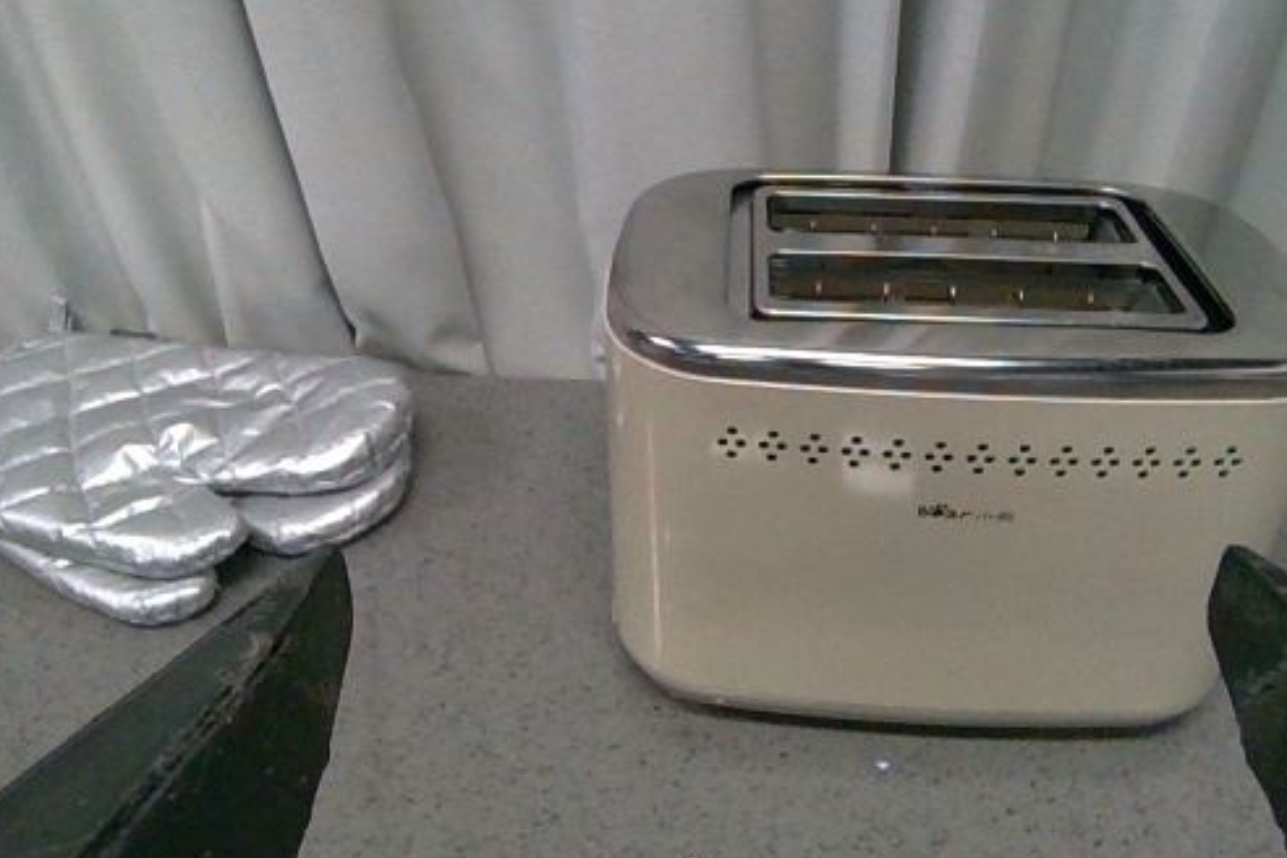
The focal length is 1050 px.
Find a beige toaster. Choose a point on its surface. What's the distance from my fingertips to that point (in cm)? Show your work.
Where the fingertips would meet: at (758, 572), depth ≈ 10.0 cm
Beige toaster: at (950, 432), depth ≈ 33.1 cm
Forward = object depth - fingertip depth = 33.1 - 10.0 = 23.1 cm
Right of the fingertips ≈ 7.9 cm
Down from the fingertips ≈ 0.7 cm
Distance = √(forward² + right² + down²) = √(23.1² + 7.9² + 0.7²) = 24.4 cm
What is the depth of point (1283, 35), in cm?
54.7
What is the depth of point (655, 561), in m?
0.38
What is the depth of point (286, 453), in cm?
50.8
